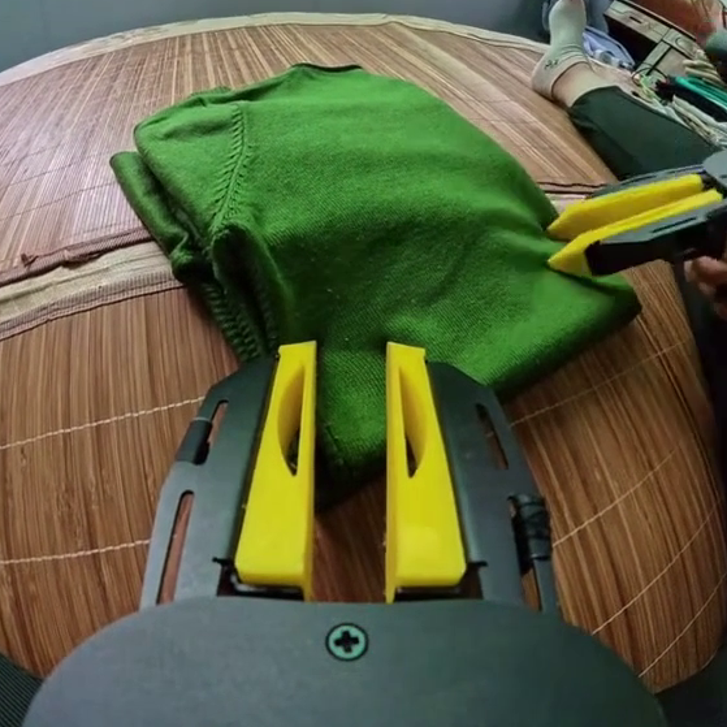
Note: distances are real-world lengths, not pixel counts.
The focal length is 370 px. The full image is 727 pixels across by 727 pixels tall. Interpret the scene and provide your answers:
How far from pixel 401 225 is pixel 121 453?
0.199m

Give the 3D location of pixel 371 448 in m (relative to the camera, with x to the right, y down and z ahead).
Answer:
(0.004, 0.038, 0.165)

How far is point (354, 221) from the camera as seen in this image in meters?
0.199

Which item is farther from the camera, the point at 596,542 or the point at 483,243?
the point at 483,243

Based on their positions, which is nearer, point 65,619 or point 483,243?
point 65,619

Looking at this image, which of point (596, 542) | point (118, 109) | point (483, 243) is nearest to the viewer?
point (596, 542)

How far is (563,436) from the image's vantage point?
0.199 meters

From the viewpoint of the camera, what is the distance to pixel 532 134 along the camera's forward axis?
41.5cm

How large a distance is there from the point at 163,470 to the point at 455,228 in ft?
0.709

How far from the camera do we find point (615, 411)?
0.706ft

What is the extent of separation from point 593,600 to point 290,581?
7.84 inches

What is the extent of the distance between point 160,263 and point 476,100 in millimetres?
503

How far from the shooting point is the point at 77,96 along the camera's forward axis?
35.5 centimetres

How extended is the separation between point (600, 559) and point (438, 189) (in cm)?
25.2

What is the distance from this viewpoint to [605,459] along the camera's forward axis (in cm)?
19.8

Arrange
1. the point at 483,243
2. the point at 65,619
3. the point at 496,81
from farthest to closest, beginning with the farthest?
1. the point at 496,81
2. the point at 483,243
3. the point at 65,619

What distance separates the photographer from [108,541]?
0.139 metres

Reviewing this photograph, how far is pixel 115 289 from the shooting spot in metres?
0.195

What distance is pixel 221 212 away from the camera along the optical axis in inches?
7.00

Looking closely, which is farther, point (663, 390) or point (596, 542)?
point (663, 390)

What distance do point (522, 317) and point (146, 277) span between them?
233 mm

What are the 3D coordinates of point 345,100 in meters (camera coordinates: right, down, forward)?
(-0.014, -0.237, 0.281)

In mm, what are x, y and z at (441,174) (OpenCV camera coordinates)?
(56, -133, 236)
